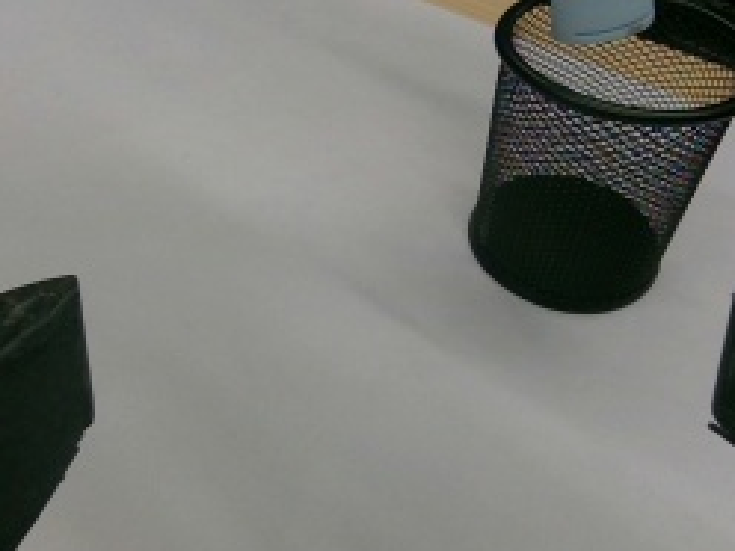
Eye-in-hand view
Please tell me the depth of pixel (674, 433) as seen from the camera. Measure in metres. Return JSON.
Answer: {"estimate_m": 0.228}
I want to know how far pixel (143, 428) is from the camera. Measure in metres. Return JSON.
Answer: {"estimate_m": 0.219}
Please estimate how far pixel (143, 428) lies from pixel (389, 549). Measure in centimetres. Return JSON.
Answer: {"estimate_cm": 9.2}
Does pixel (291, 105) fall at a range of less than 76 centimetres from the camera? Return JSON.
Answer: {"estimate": true}
